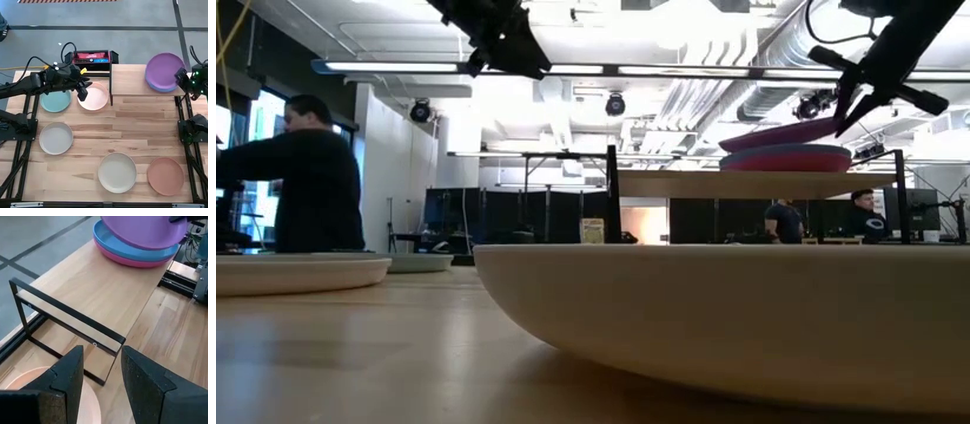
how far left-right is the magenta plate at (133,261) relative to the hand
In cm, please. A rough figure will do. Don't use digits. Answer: right by eight centimetres
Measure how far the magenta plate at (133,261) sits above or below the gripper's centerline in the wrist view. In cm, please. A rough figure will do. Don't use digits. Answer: up by four centimetres
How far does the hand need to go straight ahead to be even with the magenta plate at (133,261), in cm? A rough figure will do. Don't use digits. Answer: thirty-one centimetres
